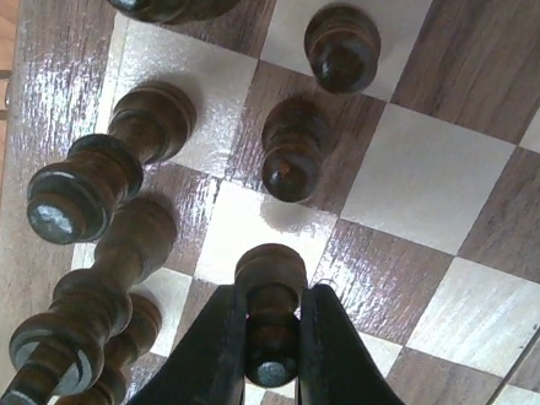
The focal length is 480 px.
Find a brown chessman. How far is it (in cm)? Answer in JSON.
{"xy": [75, 194], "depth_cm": 7.0}
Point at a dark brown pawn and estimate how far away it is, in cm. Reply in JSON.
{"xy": [296, 135], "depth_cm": 9.2}
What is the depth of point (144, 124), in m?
0.095
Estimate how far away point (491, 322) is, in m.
0.121
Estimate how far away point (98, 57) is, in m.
0.109
